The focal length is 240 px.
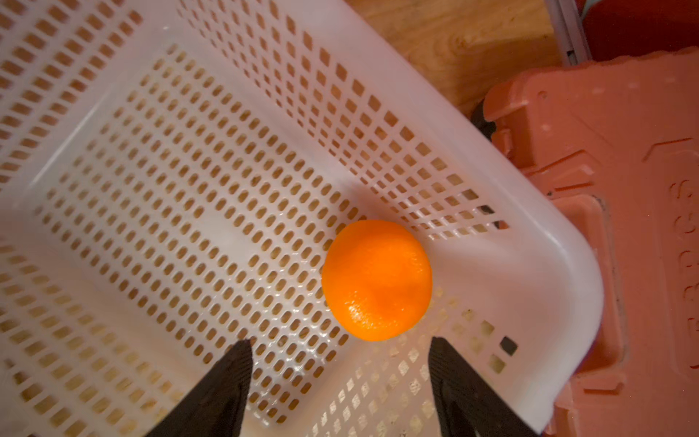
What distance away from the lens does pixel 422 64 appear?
0.676 feet

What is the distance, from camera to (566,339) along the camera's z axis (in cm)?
10.9

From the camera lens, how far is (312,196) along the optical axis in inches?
8.07

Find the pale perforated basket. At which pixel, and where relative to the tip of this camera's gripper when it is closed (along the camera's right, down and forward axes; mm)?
[548,243], offset (94, -38, 16)

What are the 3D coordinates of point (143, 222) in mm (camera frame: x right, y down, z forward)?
(-160, 7, 197)

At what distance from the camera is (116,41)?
0.612ft

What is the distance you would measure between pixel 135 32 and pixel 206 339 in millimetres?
233

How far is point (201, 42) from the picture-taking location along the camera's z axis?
19.5 centimetres

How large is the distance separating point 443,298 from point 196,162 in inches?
8.45

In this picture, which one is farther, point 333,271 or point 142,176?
point 142,176

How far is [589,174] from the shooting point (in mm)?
163

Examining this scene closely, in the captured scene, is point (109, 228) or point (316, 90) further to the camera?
point (109, 228)

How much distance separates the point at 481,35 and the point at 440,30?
0.120 feet

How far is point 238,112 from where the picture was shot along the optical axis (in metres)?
0.20

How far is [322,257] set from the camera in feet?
0.67

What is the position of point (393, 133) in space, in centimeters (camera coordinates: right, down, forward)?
(2.7, -3.9, 13.0)

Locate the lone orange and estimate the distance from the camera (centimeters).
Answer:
(375, 279), 15.8 centimeters

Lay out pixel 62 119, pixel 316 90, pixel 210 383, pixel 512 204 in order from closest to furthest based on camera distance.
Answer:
pixel 210 383 → pixel 512 204 → pixel 316 90 → pixel 62 119

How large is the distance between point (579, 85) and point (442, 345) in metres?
0.19

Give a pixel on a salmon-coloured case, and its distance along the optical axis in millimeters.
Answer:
(623, 190), 164 millimeters
